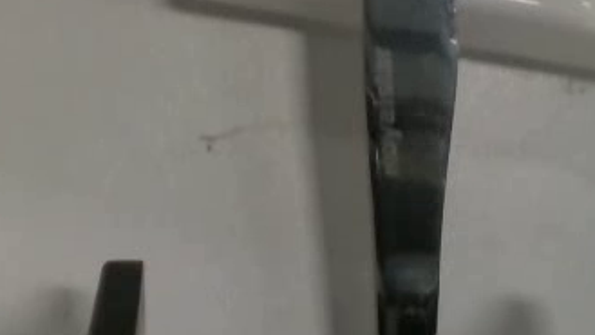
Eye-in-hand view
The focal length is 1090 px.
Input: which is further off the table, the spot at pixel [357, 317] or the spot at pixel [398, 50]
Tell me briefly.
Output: The spot at pixel [398, 50] is higher.
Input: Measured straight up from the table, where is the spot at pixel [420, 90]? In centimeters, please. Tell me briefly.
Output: It's 1.9 cm up.
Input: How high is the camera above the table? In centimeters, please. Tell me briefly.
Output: It's 21.5 cm up.
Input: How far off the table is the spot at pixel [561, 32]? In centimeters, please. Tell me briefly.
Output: Its height is 1.6 cm.
